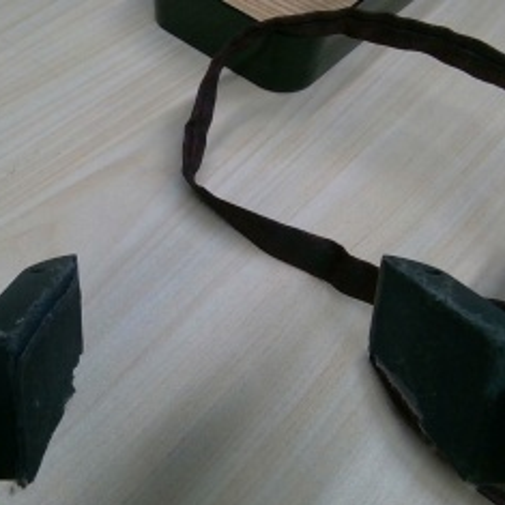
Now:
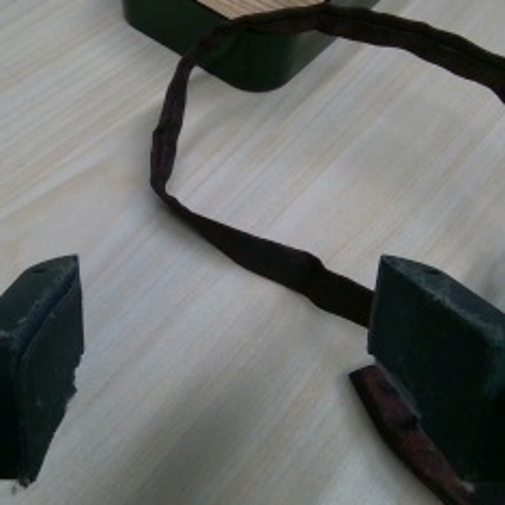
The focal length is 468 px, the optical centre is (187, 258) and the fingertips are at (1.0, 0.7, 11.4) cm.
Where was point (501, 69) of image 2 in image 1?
out of view
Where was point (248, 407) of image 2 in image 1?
[272, 384]
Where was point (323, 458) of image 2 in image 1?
[344, 433]
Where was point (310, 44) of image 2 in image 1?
[335, 47]
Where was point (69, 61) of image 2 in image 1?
[104, 59]
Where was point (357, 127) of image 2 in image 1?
[379, 127]
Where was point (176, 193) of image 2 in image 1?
[205, 183]
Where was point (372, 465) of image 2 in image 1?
[392, 440]
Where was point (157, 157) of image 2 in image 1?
[189, 149]
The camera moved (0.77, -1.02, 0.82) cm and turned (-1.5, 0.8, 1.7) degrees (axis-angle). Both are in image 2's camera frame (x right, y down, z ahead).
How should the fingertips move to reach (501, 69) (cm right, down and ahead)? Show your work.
In image 1: out of view, so can't triangulate
Depth by eye ≈ 15.7 cm
Right of the camera ≈ 10.7 cm
Down from the camera ≈ -6.4 cm
Offset = (right, down, depth) - fingertips = (10.7, -6.4, 15.7) - (1.0, 0.7, 11.4) = (9.7, -7.1, 4.3) cm
Between the fingers? no
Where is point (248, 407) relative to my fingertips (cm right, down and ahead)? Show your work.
In image 1: (272, 384)
Lens distortion: small
With the camera's turn undone = (272, 384) rotated by (1.5, -0.8, -1.7) degrees = (268, 368)
Shift in y = 368 - 407 = -39 px
Pixels from centre = 368 - 258 = 110 px
Depth = (focal length · move down - pixels from centre · move ahead) / shift = (468 · (-1.02) - 110 · 0.82) / (-39) = (-477.36 - 90.2) / (-39) = -567.56 / (-39) = 14.6 cm
Right of the camera = (x - centre x) · depth / focal length = (248 - 187) · 14.6 / 468 = 1.9 cm
Down from the camera = (y - centre y) · depth / focal length = (407 - 258) · 14.6 / 468 = 4.6 cm
Offset = (right, down, depth) - fingertips = (1.9, 4.6, 14.6) - (1.0, 0.7, 11.4) = (0.9, 3.9, 3.2) cm
Between the fingers? no
